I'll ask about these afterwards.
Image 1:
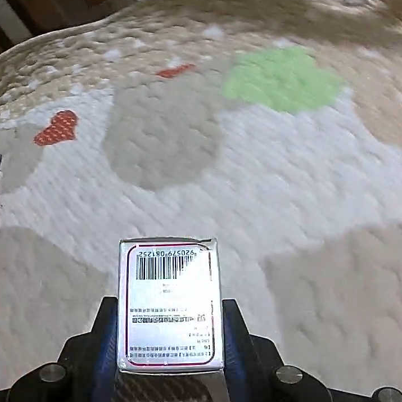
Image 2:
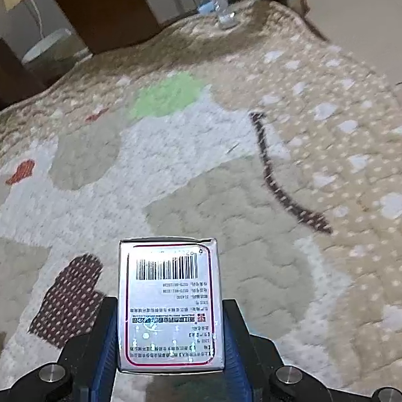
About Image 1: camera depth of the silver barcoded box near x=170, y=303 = 106 millimetres
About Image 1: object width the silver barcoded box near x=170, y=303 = 33 millimetres
